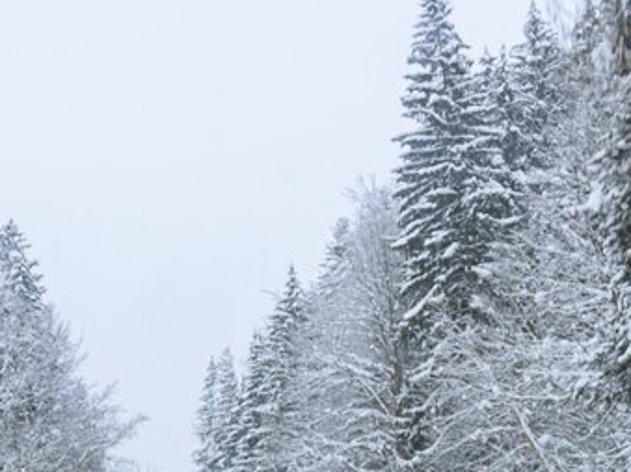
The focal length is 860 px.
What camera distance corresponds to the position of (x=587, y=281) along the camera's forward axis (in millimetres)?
23550

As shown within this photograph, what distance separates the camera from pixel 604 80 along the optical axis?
359 inches

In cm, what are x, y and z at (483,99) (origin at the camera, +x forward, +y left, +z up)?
(3207, -606, 493)

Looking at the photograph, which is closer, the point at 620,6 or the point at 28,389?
the point at 620,6

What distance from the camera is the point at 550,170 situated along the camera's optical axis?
82.6ft

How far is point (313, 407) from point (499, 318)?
1139 cm

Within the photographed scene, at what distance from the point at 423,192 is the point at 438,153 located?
1.53 metres

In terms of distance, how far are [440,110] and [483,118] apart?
156 cm

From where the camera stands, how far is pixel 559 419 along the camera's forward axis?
26.1 meters

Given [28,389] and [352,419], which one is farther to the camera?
[352,419]

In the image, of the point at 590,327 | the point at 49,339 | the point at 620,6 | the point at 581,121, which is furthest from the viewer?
the point at 49,339

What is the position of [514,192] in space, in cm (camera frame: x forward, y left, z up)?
(2952, -667, 144)

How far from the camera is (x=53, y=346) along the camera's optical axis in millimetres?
29744

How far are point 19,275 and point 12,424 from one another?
35.5 ft

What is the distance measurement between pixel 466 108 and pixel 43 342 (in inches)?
671

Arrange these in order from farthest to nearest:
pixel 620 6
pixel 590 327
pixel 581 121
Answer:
pixel 590 327
pixel 581 121
pixel 620 6

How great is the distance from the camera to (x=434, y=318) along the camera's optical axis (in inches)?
1189

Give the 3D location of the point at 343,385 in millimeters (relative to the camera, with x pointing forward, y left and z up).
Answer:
(34511, -1122, -6030)

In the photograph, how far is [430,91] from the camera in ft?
105

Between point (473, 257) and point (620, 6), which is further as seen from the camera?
point (473, 257)

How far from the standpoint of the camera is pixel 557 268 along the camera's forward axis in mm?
24804

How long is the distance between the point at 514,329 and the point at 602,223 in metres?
15.3

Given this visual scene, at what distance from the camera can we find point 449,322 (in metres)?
28.8
